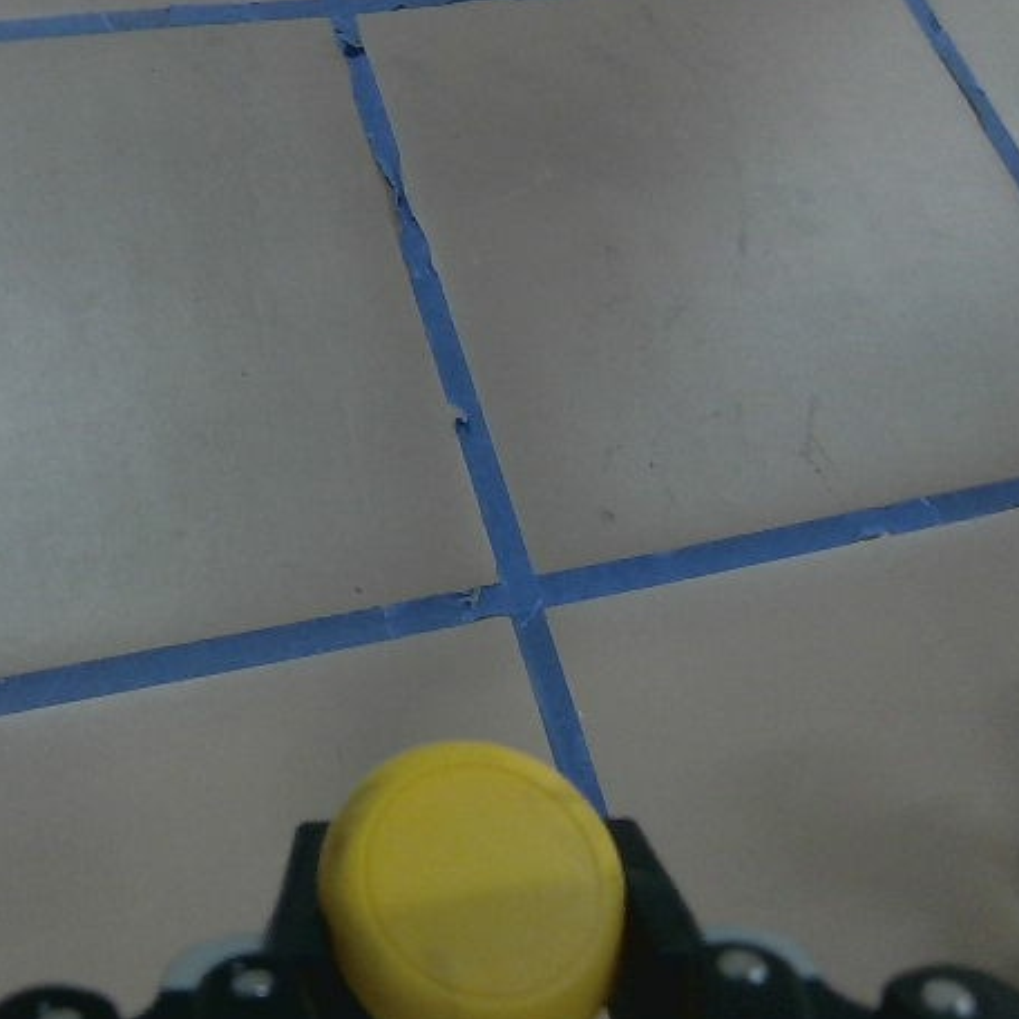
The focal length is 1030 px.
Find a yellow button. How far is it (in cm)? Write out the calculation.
Pixel: (470, 870)
Edge pixels: (320, 896), (624, 896)
Span in pixels = 624 - 320 = 304 px
Actual span ≈ 3.9 cm
Distance from the camera = focal length × actual span / span in pixels = 1030 × 3.9 / 304 = 13.2 cm
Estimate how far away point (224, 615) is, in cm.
28.7
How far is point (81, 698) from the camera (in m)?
0.273
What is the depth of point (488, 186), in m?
0.362
